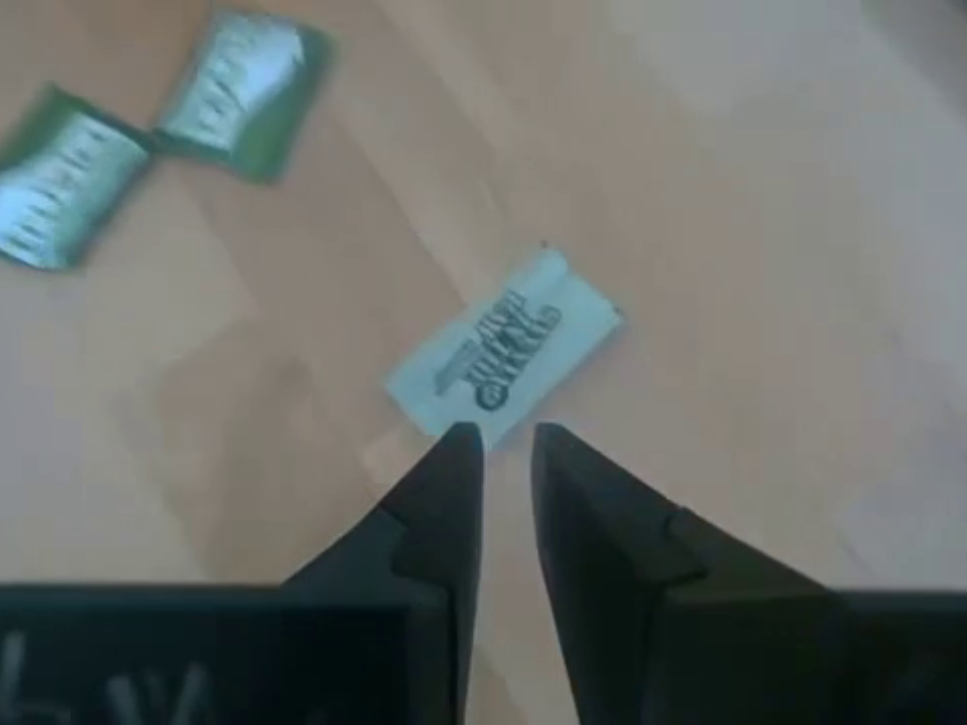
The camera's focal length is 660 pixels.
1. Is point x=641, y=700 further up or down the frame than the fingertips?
Point x=641, y=700 is further down in the frame.
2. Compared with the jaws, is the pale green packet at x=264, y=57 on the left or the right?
Left, judging by the image.
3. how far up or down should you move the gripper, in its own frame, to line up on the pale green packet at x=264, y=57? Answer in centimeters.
Go 7.3 cm up.
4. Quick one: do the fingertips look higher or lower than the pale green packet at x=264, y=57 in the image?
In the image, the fingertips appear lower than the pale green packet at x=264, y=57.
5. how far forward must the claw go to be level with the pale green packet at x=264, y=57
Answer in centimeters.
Looks like 11.9 cm.
